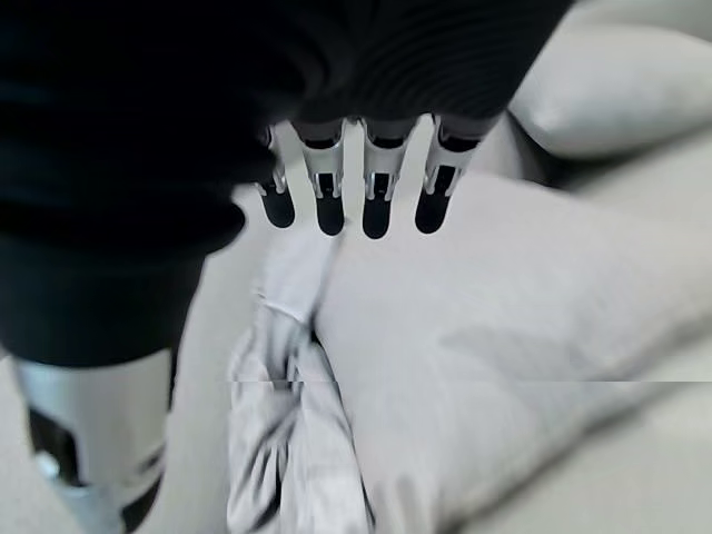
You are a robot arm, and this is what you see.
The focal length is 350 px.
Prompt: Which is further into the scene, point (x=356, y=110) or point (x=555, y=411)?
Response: Point (x=555, y=411)

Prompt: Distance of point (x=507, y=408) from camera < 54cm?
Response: Yes

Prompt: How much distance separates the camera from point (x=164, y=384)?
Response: 7cm

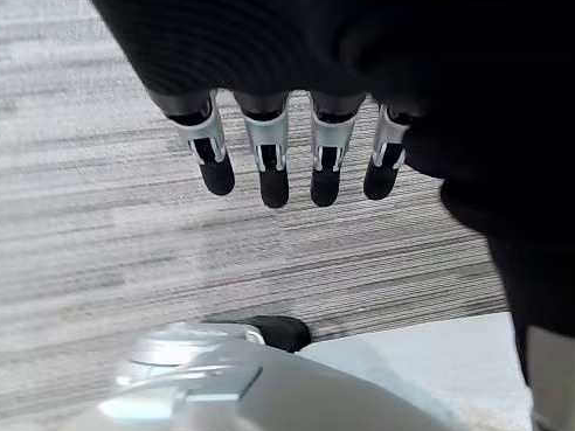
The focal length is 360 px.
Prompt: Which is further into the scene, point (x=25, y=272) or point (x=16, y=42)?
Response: Point (x=16, y=42)

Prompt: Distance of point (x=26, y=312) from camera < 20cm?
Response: No

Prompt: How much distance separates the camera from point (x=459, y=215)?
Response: 7cm

